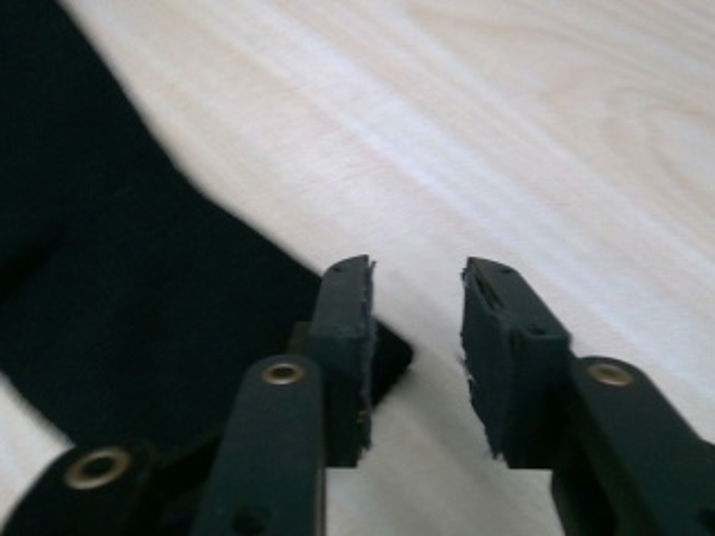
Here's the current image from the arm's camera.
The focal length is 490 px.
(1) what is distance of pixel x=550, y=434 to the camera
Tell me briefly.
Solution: Seen from the camera, pixel x=550, y=434 lies at a depth of 7.6 cm.
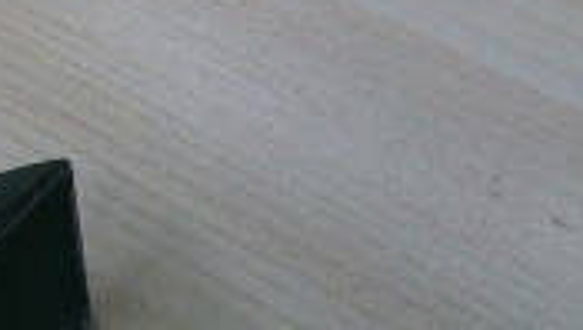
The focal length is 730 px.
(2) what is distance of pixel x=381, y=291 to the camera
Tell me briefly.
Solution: Seen from the camera, pixel x=381, y=291 lies at a depth of 9.9 cm.
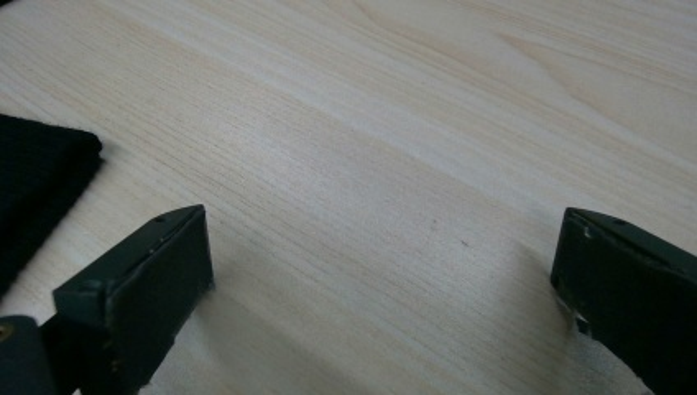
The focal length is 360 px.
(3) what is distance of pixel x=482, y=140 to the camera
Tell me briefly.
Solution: Seen from the camera, pixel x=482, y=140 lies at a depth of 11.9 cm.
